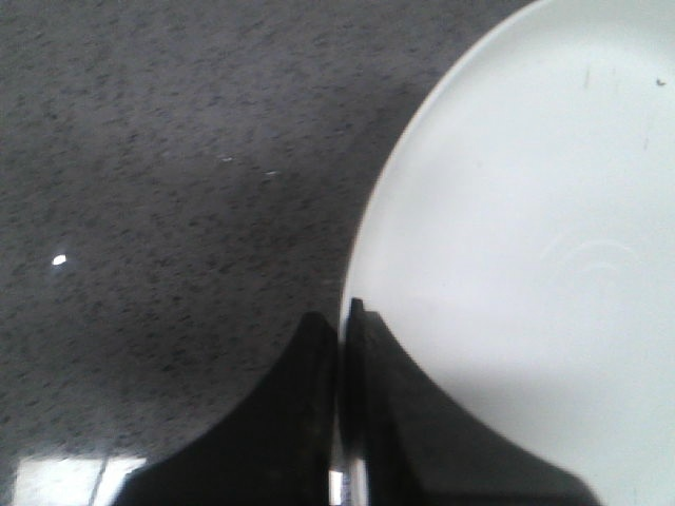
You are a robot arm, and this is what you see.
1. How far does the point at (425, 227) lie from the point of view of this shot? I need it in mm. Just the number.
155
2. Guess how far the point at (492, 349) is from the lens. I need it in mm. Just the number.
163
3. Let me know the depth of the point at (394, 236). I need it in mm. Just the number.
152
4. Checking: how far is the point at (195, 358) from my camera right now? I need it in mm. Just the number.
234
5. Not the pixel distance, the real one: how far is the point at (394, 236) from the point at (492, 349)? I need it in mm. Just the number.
49
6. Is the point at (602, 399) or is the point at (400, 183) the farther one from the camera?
point at (602, 399)
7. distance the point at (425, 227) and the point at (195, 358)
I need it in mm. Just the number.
134
